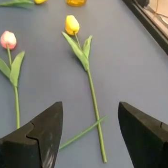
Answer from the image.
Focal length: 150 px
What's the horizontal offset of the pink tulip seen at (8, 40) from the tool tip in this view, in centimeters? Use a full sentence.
The left/right gap between the gripper fingers and the pink tulip seen at (8, 40) measures 16.1 centimeters to the left.
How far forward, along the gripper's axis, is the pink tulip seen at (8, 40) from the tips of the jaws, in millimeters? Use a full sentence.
Only counting the approach direction, the pink tulip seen at (8, 40) is forward of the fingertip plane by 250 millimeters.
